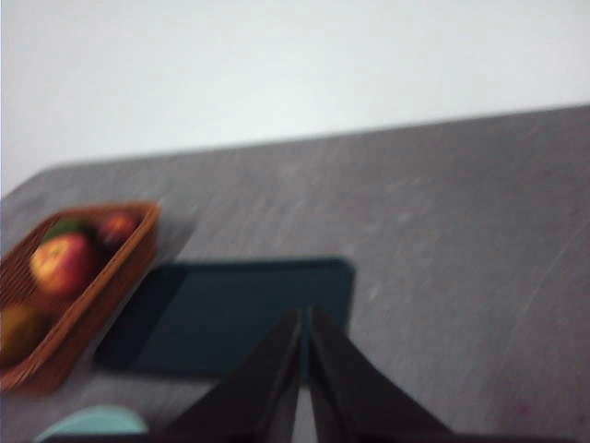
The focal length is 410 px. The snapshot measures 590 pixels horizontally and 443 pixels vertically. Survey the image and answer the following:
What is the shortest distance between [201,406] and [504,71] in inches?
28.53

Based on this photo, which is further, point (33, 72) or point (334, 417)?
point (33, 72)

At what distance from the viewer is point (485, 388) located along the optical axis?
332 mm

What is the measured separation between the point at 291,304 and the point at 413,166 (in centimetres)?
30.1

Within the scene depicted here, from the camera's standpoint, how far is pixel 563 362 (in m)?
0.335

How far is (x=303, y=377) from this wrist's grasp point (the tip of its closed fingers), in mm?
270

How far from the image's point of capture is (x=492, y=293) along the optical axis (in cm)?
40.4

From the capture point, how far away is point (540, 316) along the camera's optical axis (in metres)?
0.373

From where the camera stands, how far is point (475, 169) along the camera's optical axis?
579 millimetres

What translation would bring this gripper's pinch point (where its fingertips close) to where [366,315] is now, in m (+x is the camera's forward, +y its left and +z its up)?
(0.293, -0.063, -0.065)

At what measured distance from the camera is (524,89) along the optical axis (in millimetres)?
667

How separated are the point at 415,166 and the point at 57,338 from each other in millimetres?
497

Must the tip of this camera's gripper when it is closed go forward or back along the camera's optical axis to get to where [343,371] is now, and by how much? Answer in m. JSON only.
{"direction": "back", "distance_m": 0.039}

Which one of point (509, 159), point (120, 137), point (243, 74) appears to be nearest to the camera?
point (509, 159)

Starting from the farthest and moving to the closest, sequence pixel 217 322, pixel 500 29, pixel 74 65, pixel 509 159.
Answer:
1. pixel 74 65
2. pixel 500 29
3. pixel 509 159
4. pixel 217 322

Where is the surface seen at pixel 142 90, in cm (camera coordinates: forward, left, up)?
(80.1, 30.7, 24.8)

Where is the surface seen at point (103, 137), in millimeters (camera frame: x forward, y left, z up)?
(882, 419, 176)

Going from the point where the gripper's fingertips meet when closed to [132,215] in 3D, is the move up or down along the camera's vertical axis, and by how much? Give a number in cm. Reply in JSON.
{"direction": "up", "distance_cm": 3.6}

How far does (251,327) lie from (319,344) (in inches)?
13.80

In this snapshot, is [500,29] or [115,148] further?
[115,148]

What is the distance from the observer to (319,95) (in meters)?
0.737

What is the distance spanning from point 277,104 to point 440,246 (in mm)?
429

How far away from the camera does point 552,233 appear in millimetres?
450

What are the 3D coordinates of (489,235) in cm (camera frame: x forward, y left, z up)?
(46.8, -21.1, -1.7)

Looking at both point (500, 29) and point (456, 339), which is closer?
point (456, 339)

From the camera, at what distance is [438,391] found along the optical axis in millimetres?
338

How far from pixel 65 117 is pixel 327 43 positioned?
0.572 m
